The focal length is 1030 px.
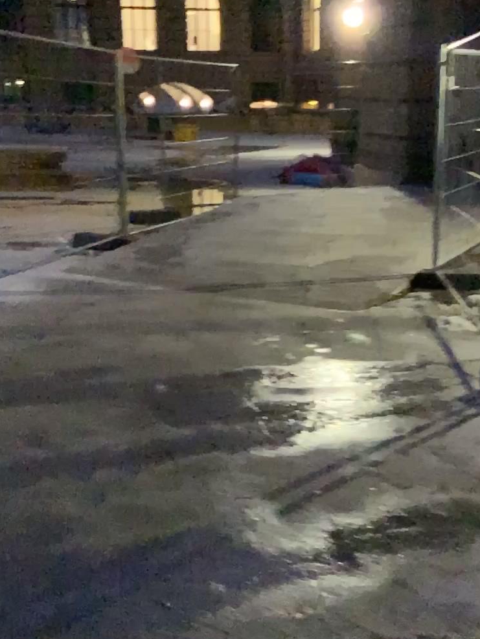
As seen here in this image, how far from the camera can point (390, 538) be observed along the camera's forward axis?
140 inches

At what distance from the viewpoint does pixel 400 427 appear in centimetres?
473

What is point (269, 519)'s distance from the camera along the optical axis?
3.73 metres

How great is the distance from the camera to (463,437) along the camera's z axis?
460 cm

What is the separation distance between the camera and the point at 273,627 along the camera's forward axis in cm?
295

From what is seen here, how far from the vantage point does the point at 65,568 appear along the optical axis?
3315 mm

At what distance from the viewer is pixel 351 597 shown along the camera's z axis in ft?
10.3

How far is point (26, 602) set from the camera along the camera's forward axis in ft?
10.1
